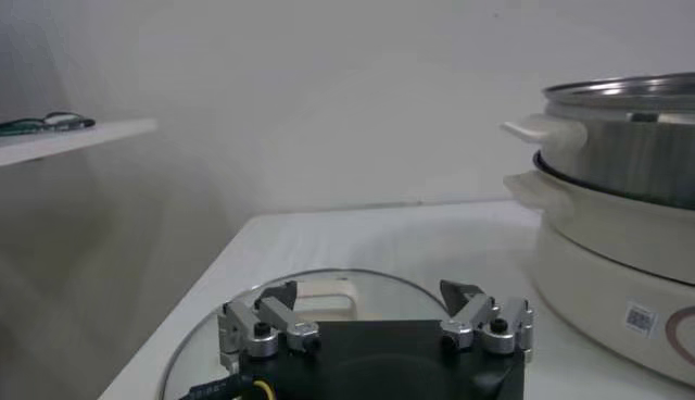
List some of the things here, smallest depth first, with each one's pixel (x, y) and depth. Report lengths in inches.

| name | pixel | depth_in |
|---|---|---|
| stainless steel steamer pot | [633, 138] | 9.7 |
| white electric cooker | [648, 320] | 10.5 |
| glass pot lid | [340, 295] | 12.9 |
| white shelf | [16, 149] | 14.4 |

